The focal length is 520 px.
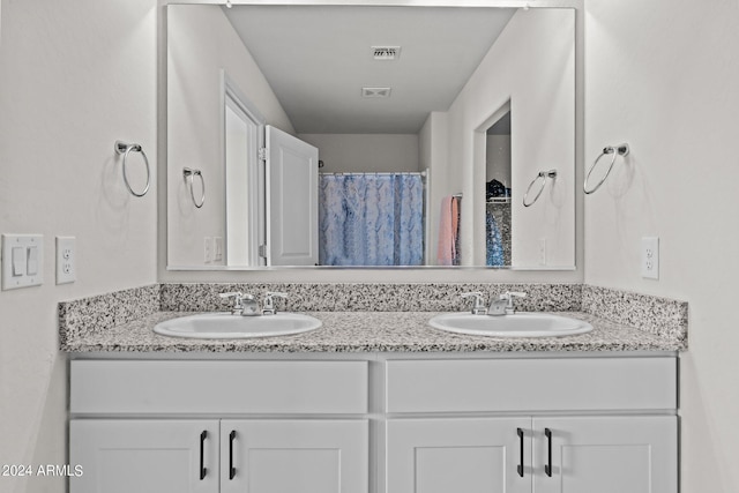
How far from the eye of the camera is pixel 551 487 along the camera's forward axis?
1.34 metres

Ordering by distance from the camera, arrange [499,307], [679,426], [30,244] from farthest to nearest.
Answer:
[499,307] → [679,426] → [30,244]

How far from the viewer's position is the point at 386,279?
6.33 ft

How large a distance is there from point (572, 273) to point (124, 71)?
5.48 feet

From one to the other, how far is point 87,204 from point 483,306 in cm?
126

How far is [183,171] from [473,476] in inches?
55.1

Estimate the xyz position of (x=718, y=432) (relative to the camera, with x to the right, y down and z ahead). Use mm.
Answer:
(812, 432, 1213)

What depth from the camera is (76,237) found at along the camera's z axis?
1342mm

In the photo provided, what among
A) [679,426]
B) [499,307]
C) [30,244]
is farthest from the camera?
[499,307]

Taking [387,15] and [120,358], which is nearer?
[120,358]

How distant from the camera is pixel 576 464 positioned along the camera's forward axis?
1345 mm

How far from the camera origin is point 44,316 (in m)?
1.22

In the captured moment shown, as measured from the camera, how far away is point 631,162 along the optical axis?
158 cm

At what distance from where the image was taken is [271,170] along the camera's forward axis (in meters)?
1.91

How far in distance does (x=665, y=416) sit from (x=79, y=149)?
1.67 metres

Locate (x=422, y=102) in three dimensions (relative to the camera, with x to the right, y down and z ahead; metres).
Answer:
(0.19, -0.53, 1.91)

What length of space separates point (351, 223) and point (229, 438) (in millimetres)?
862

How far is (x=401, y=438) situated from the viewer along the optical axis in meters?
1.33

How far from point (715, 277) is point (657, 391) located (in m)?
0.34

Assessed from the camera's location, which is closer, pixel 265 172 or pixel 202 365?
pixel 202 365

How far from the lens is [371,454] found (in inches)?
53.0

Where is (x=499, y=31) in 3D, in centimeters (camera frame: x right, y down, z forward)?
(48, -79, 192)

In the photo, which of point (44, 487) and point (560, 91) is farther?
point (560, 91)
